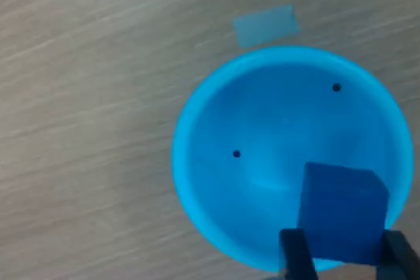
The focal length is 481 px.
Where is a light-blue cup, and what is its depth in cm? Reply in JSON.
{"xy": [253, 130], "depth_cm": 27.1}
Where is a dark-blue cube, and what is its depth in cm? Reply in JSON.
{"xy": [342, 214], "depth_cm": 15.6}
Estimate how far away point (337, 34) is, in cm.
26.2
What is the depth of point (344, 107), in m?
0.260
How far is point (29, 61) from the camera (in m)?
0.274
